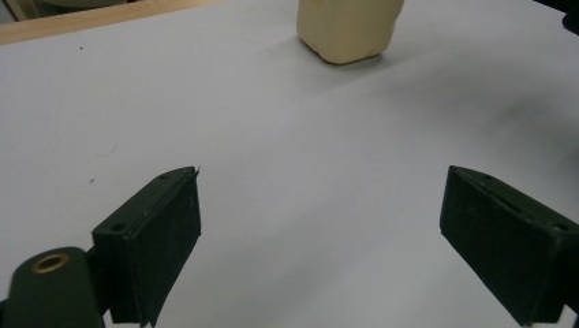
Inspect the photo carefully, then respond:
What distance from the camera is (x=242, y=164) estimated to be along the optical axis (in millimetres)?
211

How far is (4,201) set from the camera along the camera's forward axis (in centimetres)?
18.1

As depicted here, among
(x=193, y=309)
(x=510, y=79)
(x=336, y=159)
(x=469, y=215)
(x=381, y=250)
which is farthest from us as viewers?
(x=510, y=79)

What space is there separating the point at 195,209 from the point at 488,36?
42.8cm

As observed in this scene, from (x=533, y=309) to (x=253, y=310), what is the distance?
0.12 m

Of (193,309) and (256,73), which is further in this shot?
(256,73)

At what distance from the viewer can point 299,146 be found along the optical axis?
226 mm

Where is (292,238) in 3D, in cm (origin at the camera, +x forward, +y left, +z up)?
(17.7, -0.2, -4.4)

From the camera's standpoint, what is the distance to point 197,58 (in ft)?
0.96

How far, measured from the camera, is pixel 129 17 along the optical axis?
372 millimetres

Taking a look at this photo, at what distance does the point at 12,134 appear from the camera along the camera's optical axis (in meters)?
0.21

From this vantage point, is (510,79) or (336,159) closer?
(336,159)

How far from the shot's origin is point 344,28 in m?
0.26

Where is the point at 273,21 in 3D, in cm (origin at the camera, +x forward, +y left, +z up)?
(35.5, 1.9, 17.2)

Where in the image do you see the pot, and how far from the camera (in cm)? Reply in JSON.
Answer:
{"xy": [351, 28], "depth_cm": 26.4}

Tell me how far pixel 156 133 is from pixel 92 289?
19.1 cm

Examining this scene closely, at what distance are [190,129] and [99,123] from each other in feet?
0.23

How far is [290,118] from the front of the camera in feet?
0.81
